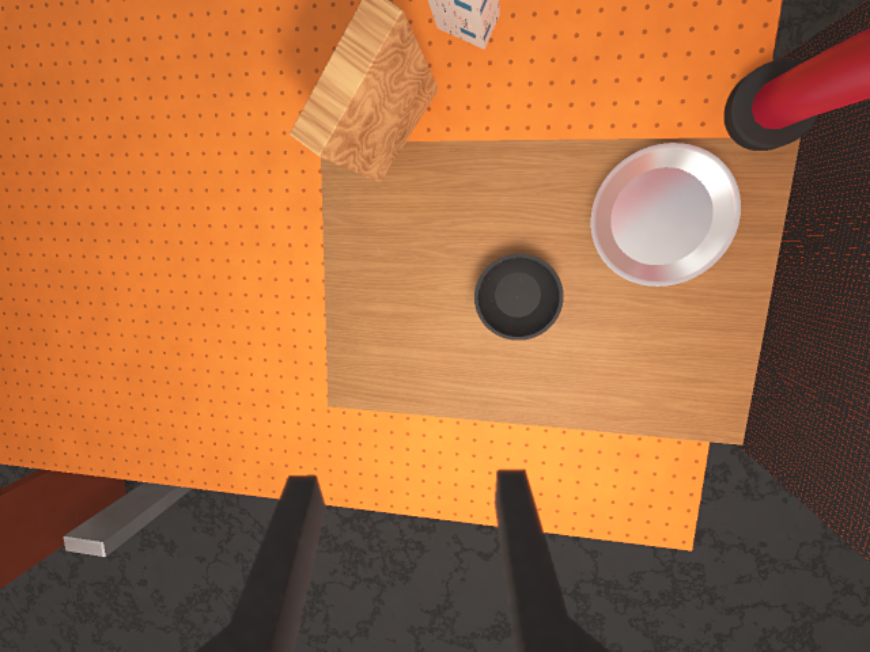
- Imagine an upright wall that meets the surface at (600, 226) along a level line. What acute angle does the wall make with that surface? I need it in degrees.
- 68°
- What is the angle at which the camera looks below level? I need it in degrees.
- 75°
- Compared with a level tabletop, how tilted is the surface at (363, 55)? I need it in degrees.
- 0°
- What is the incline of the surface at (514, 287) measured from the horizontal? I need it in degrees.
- 0°
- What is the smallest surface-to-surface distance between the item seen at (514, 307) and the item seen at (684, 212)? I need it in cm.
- 5.8 cm
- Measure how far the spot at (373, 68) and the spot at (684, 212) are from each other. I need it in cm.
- 39.3 cm
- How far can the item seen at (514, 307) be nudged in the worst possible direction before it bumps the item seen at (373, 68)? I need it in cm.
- 18.1 cm
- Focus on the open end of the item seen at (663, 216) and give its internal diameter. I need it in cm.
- 15.7 cm
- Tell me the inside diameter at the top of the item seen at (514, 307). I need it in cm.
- 10.2 cm
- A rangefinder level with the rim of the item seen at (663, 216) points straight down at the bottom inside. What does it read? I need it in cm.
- 0.9 cm
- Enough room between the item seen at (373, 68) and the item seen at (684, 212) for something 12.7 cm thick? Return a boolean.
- true
